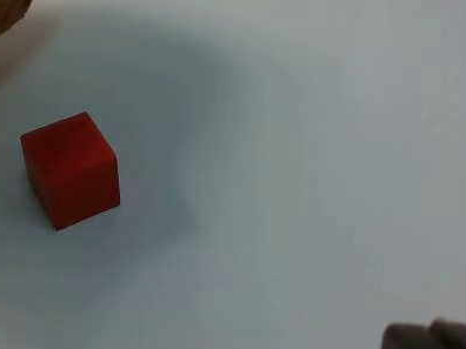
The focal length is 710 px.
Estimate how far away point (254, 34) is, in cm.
63.7
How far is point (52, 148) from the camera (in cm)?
46.7
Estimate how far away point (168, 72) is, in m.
0.60
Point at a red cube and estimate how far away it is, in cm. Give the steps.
Position in the image: (72, 166)
Opposite edges: (54, 123), (91, 215)
Apparent size = √((91 - 54)² + (215 - 123)²) = 99 px
Real size ≈ 6.7 cm
Distance from the camera = focal length · real size / apparent size = 710 · 6.7 / 99 = 48.1 cm
